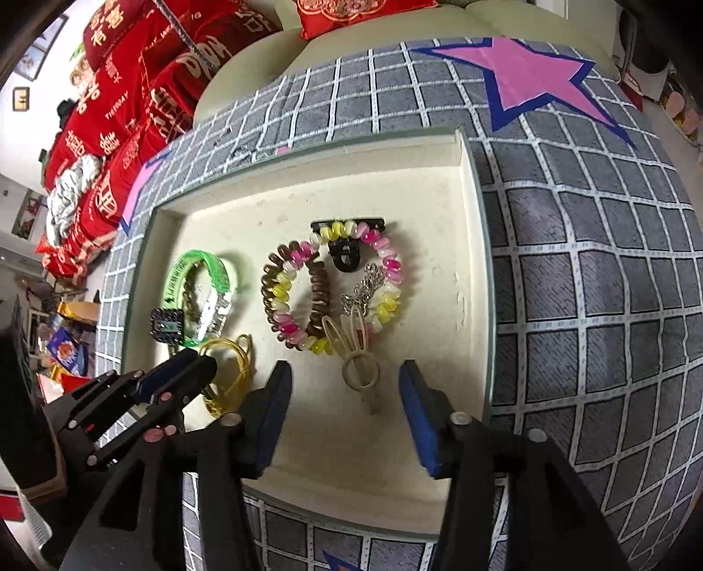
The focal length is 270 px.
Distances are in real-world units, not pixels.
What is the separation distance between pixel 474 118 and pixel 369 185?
0.10 metres

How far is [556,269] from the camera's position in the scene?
0.12 m

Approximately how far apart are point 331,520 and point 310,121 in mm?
296

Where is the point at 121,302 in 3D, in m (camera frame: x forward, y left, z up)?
(0.276, 0.304, -0.004)

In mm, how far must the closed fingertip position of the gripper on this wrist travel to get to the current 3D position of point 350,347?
14

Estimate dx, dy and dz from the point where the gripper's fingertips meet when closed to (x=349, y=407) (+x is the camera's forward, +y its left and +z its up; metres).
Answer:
(0.013, -0.001, -0.023)

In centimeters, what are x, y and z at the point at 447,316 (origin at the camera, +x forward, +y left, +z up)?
(13.5, -5.4, -0.8)

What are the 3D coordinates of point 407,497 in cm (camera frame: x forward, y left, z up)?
(11.8, -3.5, -11.0)

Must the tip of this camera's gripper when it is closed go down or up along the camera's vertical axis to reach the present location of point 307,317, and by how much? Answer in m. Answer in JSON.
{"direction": "up", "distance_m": 0.026}

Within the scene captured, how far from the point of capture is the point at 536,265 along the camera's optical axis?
122mm

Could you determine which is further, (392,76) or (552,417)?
(392,76)

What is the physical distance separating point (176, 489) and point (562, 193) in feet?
0.78

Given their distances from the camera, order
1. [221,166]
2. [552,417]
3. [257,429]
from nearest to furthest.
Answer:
[257,429]
[552,417]
[221,166]

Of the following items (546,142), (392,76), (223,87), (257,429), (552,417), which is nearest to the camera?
(257,429)

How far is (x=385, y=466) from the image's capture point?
128mm

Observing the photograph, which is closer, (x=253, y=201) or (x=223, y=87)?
(x=253, y=201)

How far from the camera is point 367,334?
0.452 feet

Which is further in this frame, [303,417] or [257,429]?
[303,417]

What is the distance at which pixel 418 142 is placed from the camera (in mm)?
136

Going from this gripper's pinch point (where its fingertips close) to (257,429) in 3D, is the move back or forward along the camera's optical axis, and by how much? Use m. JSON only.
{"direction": "back", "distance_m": 0.054}

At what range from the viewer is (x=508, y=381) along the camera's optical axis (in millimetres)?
117

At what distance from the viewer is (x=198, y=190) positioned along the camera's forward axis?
20.1cm

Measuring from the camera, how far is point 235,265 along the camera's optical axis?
19.5 cm

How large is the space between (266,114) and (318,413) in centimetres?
29.7

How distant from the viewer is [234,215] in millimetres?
211

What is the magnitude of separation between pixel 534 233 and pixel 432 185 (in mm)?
70

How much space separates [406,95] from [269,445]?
25.9 centimetres
